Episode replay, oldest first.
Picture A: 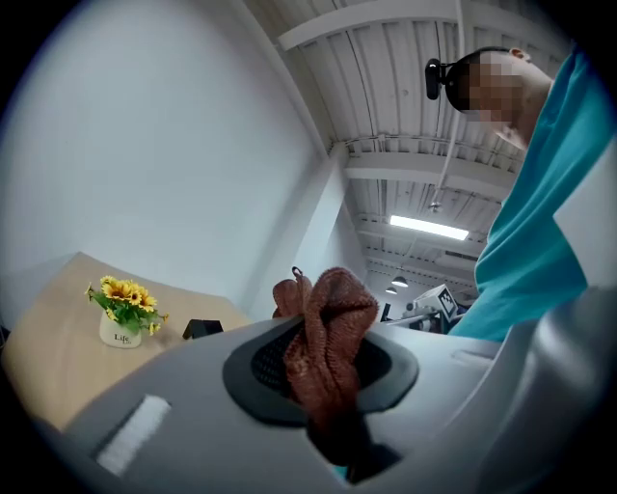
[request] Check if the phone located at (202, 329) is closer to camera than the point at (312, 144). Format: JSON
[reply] {"estimate": true}
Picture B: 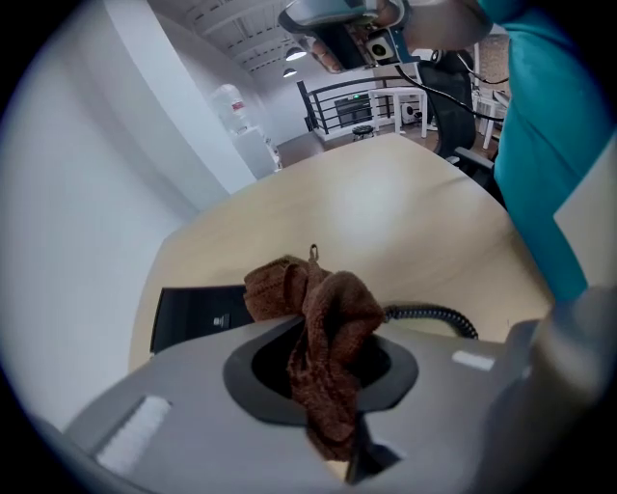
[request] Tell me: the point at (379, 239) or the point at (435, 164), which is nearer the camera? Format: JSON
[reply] {"estimate": "point at (379, 239)"}
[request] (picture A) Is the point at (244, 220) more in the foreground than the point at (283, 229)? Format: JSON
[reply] {"estimate": true}
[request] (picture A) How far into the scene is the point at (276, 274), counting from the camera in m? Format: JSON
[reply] {"estimate_m": 1.233}
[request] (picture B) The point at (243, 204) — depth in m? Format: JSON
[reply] {"estimate_m": 0.377}
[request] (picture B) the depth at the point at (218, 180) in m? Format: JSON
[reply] {"estimate_m": 0.653}
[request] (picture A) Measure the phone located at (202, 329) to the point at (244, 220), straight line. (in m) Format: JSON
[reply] {"estimate_m": 0.795}
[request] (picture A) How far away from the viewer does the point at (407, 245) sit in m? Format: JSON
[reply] {"estimate_m": 3.477}
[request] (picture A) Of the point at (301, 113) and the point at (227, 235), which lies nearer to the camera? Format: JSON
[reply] {"estimate": "point at (227, 235)"}
